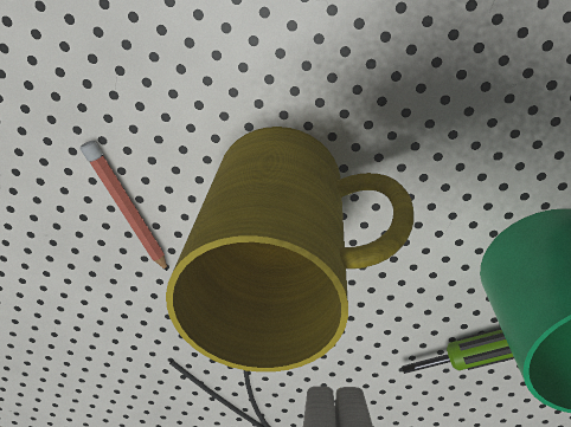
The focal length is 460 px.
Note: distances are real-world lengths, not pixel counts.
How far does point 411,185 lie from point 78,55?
212mm

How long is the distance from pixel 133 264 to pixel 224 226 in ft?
0.587

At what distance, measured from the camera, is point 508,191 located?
290 mm

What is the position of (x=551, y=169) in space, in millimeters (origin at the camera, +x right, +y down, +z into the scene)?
(163, -27, 280)

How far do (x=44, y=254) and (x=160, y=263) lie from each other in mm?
90

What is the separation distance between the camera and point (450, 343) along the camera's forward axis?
35.5 cm

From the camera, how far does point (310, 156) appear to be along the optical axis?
0.838 ft

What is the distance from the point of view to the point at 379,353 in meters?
0.375

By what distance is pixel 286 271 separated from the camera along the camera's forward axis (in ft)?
0.921

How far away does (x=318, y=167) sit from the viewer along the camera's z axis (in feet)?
0.822

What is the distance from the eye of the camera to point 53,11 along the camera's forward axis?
25.3 centimetres

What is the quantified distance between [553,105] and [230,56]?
18.5cm

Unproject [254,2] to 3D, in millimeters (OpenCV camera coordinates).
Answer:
(-16, -111, 242)

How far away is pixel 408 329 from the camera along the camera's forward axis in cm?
35.9
